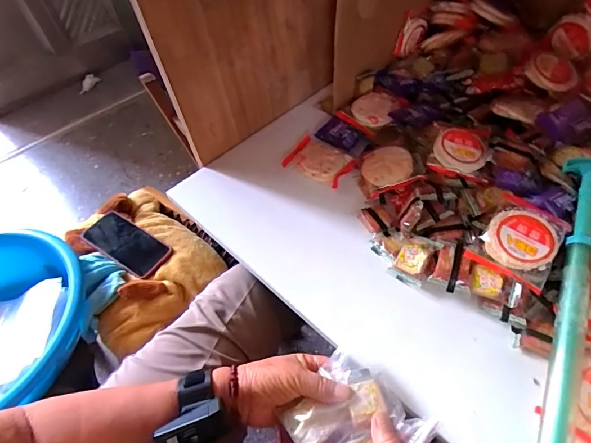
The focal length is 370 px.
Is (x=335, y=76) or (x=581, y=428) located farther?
(x=335, y=76)

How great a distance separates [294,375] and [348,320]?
0.144 m

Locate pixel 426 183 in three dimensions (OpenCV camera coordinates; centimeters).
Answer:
(20.0, -5.8, 56.5)

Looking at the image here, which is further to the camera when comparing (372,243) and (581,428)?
(372,243)

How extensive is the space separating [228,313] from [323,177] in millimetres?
265

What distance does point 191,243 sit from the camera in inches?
26.10

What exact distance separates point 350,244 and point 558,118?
15.42 inches

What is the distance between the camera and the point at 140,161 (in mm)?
1326

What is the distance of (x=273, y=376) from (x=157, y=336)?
193mm

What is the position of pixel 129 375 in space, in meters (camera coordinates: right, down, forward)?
(-0.205, 0.191, 0.458)

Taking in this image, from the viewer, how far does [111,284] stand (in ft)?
1.908

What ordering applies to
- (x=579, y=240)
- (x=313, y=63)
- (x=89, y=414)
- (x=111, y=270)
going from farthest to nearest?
(x=313, y=63)
(x=111, y=270)
(x=579, y=240)
(x=89, y=414)

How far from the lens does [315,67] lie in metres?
0.819

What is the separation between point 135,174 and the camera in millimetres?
1308

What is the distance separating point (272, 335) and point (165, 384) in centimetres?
15.2

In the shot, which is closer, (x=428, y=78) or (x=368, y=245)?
(x=368, y=245)

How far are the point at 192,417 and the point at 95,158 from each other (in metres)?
1.273

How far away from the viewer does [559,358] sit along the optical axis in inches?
15.86

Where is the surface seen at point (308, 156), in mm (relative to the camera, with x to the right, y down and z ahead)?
(22, -112, 638)

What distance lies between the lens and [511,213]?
0.483 metres

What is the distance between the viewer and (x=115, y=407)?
0.370 metres

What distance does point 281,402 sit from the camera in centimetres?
39.8

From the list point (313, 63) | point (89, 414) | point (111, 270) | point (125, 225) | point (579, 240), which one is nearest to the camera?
point (89, 414)
